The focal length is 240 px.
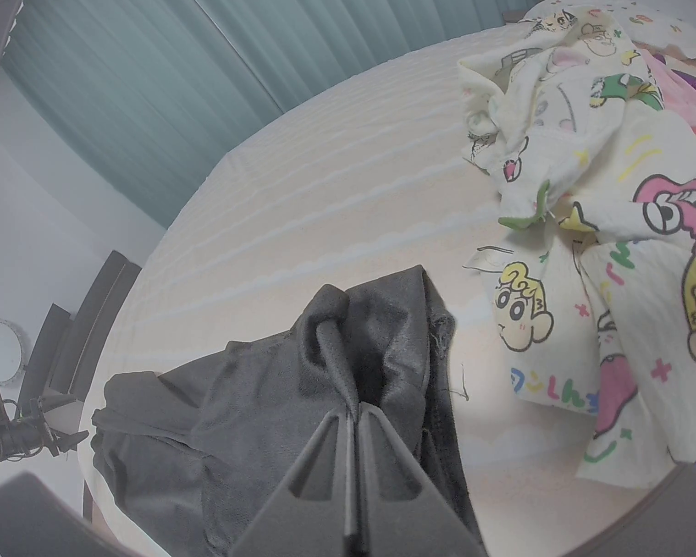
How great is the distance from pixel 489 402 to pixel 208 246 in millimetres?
466

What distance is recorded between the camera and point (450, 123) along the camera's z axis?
25.6 cm

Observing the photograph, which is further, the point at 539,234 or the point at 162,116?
the point at 162,116

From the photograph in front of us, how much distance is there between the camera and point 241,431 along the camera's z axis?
0.145 meters

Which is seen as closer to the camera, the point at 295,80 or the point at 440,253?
the point at 440,253

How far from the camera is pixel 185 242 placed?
0.512 metres

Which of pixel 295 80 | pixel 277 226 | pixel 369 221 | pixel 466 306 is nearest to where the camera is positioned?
pixel 466 306

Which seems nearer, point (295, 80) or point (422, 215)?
point (422, 215)

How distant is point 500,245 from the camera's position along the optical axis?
0.128 meters

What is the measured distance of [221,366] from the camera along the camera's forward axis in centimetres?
18.6

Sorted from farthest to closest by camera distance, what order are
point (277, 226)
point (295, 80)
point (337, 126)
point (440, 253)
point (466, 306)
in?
point (295, 80), point (337, 126), point (277, 226), point (440, 253), point (466, 306)

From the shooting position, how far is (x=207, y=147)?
1435 millimetres

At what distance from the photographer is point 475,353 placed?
0.118m

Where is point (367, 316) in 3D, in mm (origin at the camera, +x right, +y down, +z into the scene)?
(11, 23, 141)

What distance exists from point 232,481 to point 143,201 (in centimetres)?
260.3

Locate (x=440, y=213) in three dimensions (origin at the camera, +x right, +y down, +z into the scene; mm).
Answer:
(76, -53, 185)

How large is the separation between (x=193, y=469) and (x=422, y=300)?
0.226 m

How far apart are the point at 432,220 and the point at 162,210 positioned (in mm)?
2574

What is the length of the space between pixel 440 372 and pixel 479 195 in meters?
0.146

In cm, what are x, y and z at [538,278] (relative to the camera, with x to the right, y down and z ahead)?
(9.0, -0.1, 9.4)

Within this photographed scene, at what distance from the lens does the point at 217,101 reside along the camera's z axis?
1.166m

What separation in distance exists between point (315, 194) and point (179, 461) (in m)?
0.333

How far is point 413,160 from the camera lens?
9.61 inches
